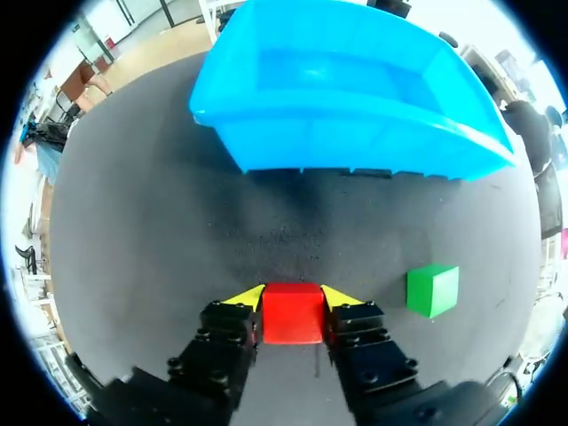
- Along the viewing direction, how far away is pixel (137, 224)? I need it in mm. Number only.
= 113
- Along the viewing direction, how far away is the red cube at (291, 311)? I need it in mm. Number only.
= 82
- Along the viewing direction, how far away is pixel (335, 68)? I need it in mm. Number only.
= 132
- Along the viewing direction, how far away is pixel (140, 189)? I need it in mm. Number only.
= 118
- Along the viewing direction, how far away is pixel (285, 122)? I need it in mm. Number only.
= 66
